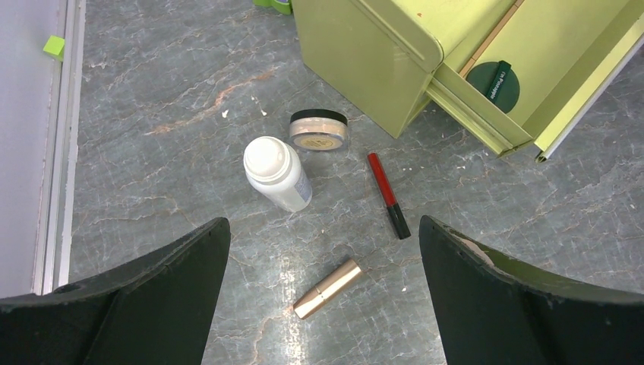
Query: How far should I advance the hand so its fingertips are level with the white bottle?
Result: approximately 7.3cm
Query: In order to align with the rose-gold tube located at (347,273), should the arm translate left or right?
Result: right
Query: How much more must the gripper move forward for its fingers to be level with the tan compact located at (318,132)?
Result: approximately 16.6cm
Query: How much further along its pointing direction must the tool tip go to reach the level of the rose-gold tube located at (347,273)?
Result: approximately 6.3cm
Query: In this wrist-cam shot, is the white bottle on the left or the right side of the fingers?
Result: left
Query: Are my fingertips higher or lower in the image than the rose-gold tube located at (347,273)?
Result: higher
